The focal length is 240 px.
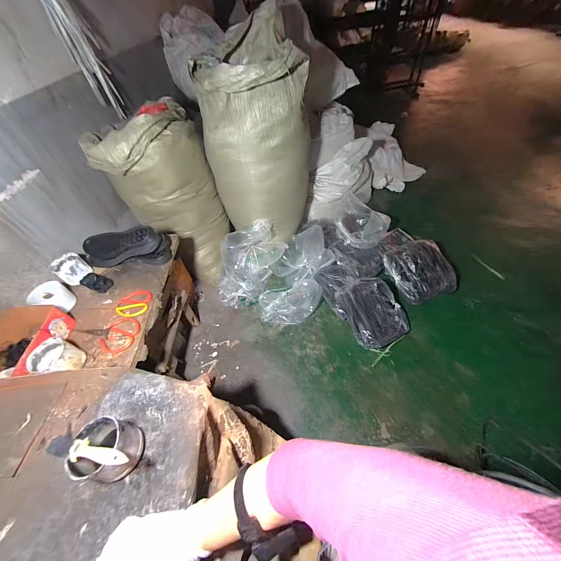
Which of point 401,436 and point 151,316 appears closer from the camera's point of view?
point 151,316

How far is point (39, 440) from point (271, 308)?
92.8 centimetres

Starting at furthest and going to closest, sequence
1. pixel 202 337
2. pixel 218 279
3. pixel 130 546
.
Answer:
pixel 218 279 > pixel 202 337 > pixel 130 546

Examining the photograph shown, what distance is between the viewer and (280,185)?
1154 mm

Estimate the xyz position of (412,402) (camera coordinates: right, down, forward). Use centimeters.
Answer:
(52.3, 48.3, 95.3)

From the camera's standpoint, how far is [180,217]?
1.147m

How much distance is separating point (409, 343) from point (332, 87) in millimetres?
1626

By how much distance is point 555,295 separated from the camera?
4.242ft

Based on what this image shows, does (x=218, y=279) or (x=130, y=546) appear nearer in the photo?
(x=130, y=546)

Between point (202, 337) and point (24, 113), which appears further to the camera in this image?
point (202, 337)

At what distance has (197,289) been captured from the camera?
1405 mm

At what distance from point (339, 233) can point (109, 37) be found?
1.492 meters

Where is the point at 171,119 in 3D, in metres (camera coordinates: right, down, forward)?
(-0.411, -0.606, 0.904)

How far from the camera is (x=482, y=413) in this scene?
91.6 cm

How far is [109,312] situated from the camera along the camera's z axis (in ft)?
2.478

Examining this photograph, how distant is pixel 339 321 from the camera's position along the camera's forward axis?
122.8 centimetres

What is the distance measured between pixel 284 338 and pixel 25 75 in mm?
1315

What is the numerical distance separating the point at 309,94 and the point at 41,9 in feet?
4.050

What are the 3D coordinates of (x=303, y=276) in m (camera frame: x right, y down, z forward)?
(0.124, -0.020, 1.295)

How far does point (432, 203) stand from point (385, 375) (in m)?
1.678

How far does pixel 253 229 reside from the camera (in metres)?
1.262

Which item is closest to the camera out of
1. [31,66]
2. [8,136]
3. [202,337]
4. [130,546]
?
[130,546]

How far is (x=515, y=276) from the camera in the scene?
1.443 metres
